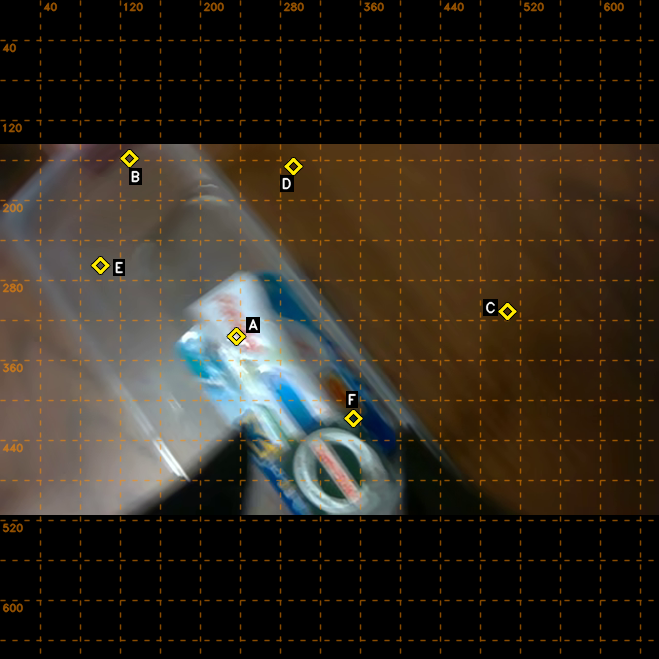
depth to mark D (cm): 29.9
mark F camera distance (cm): 23.9
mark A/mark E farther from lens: mark E
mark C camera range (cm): 27.3
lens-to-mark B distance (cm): 32.1
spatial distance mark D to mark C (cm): 22.3
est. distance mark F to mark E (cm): 28.4
